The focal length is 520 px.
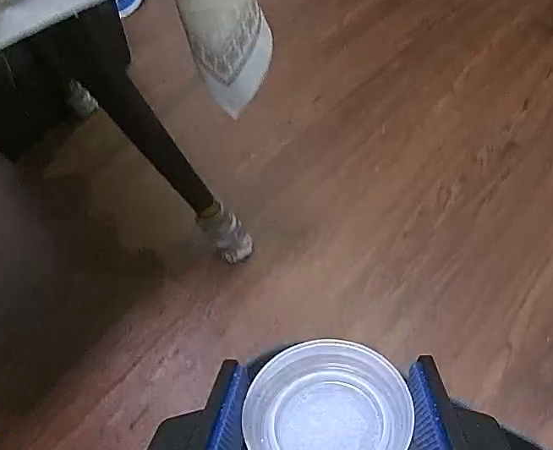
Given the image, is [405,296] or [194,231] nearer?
[405,296]

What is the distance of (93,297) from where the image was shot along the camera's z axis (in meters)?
0.73

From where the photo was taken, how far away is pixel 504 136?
0.75m

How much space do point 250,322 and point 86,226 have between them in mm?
351

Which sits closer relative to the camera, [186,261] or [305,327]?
[305,327]

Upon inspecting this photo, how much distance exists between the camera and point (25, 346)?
70.1 cm

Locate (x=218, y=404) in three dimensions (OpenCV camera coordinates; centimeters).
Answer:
(-1.2, 3.6, 10.1)

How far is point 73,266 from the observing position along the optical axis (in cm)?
77.3

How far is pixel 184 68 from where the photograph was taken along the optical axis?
1.04 metres

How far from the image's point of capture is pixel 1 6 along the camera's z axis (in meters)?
0.29

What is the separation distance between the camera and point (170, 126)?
930 mm

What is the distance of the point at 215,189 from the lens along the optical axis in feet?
2.64

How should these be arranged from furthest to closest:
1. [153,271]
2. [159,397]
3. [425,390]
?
1. [153,271]
2. [159,397]
3. [425,390]

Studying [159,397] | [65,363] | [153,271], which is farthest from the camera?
[153,271]

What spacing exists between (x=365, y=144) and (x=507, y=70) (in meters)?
0.32

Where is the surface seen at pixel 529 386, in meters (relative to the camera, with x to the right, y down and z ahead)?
(0.283, 0.183, 0.517)

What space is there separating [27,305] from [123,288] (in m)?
0.18

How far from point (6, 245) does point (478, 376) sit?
2.577 ft

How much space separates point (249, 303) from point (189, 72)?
0.57m

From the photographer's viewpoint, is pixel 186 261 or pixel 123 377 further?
pixel 186 261

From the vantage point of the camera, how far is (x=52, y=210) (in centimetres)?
86.5

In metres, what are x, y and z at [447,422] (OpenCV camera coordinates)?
(0.032, 0.037, 0.089)

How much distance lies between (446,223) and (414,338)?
176 mm
